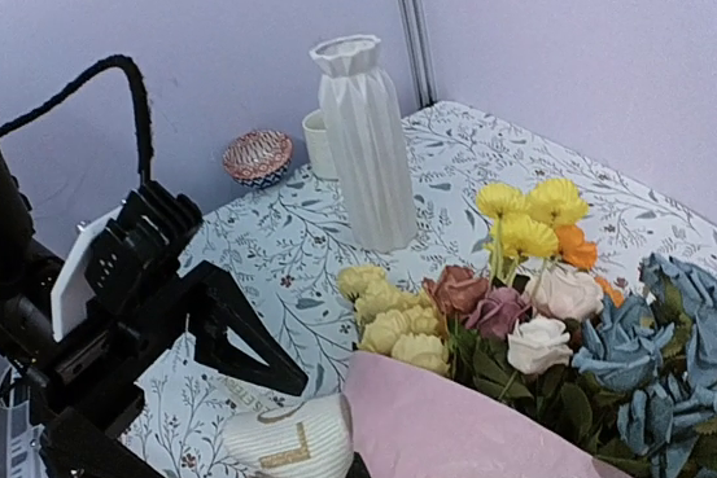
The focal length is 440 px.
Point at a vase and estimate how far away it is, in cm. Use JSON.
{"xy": [358, 97], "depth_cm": 39.7}
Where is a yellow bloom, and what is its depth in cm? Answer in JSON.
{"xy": [554, 201], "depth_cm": 39.3}
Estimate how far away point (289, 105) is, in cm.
73.7
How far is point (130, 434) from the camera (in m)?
0.400
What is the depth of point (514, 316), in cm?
28.0
